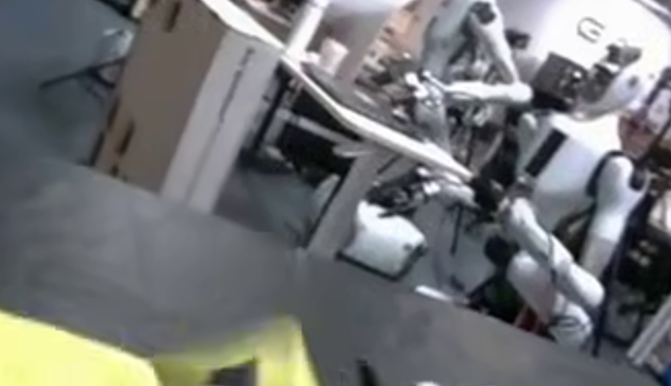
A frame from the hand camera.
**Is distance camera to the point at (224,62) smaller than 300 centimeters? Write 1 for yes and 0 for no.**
1

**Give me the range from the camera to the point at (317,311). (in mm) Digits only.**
559

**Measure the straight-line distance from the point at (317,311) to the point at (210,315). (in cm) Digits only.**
12.2

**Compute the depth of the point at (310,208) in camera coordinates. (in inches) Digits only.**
135.5

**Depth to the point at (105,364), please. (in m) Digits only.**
0.351

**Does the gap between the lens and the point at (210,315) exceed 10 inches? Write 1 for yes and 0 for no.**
1

